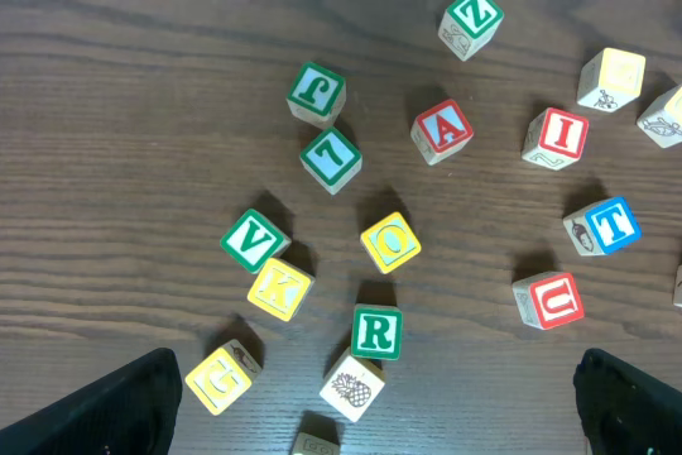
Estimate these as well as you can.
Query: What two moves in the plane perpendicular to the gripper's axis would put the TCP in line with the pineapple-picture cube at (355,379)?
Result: Move 1.1 centimeters to the left and 12.1 centimeters down.
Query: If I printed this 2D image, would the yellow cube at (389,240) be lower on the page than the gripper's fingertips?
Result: No.
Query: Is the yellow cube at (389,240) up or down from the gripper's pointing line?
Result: For pointing at the yellow cube at (389,240), the required vertical shift in gripper coordinates is down.
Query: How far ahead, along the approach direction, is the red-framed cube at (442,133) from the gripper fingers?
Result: Around 19.7 centimeters forward.
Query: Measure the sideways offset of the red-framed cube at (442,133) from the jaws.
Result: Maybe 4.5 centimeters to the right.
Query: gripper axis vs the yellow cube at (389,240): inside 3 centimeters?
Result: No
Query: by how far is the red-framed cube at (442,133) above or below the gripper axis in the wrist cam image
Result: Moving 1.0 centimeters up aligns it.
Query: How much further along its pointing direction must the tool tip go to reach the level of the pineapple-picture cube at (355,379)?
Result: Something like 11.3 centimeters.
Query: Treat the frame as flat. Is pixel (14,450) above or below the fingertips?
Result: In the frame, pixel (14,450) is below the fingertips.
